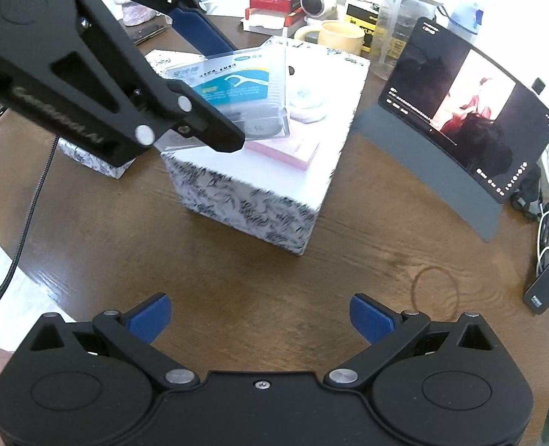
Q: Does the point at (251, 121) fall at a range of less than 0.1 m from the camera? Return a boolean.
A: False
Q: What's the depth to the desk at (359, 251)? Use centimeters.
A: 31.0 cm
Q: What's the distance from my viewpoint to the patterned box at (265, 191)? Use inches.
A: 9.1 in
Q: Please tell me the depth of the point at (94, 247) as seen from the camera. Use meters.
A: 0.301 m
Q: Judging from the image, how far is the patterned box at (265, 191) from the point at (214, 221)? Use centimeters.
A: 11.4 cm
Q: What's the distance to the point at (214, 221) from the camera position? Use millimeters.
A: 322 mm
